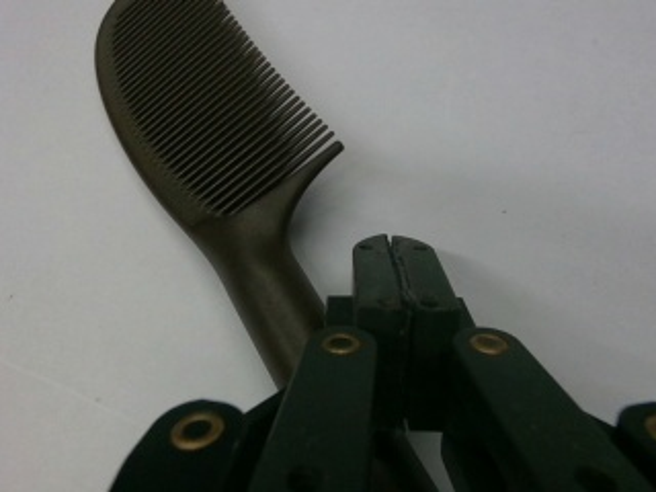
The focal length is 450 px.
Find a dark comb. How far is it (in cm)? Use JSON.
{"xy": [226, 142], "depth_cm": 10.6}
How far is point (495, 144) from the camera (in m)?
0.132
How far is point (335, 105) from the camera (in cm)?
14.2
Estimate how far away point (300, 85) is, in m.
0.146
